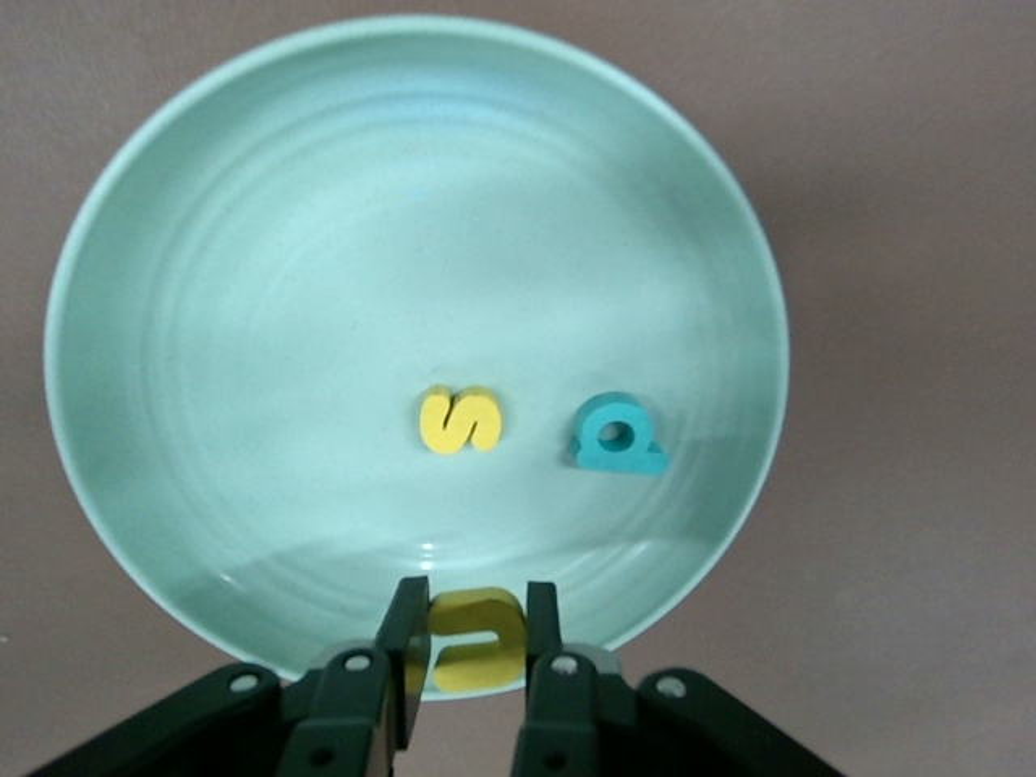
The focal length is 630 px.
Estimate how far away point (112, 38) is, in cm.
15.3
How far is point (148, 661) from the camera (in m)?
0.221
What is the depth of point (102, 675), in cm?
22.1
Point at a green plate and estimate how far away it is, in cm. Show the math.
Position in the image: (195, 211)
Endpoints: (44, 374), (784, 307)
Size in the image = sqrt((784 - 44)^2 + (374 - 307)^2) = 743 px
True size ≈ 19.0 cm
Distance from the camera = focal length * true size / size in the image = 630 * 19.0 / 743 = 16.1 cm
